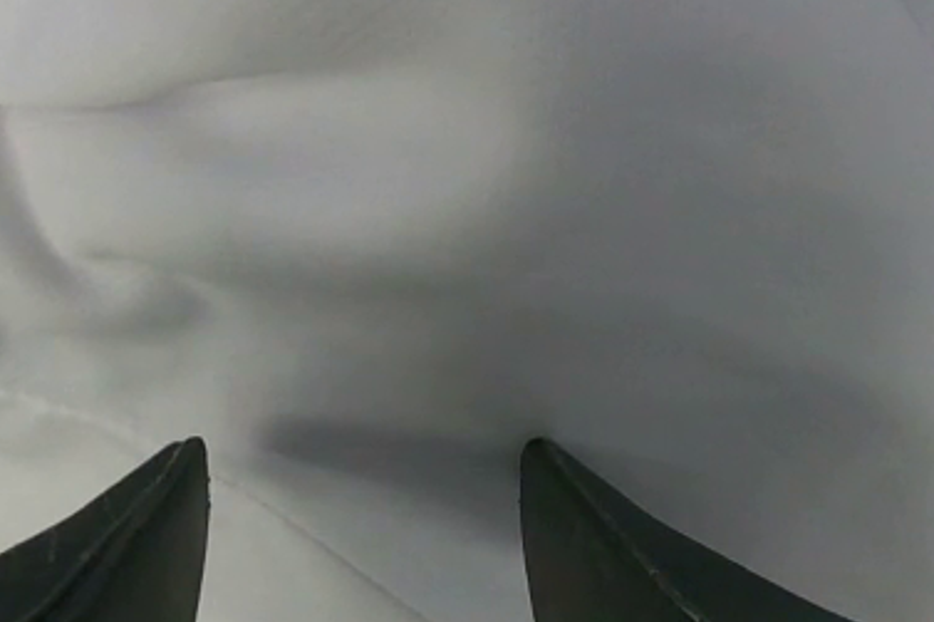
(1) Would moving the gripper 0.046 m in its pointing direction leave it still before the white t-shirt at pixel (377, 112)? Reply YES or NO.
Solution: NO
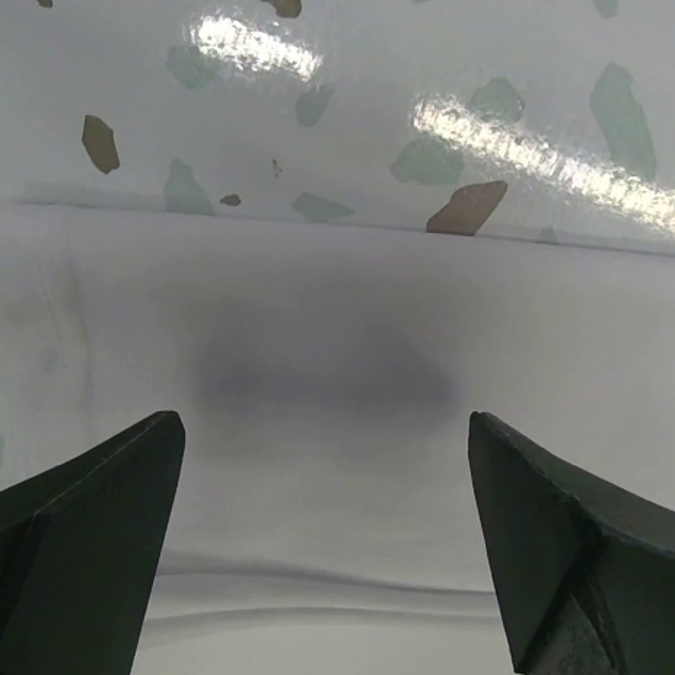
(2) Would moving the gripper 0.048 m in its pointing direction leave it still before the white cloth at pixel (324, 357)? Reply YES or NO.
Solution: NO
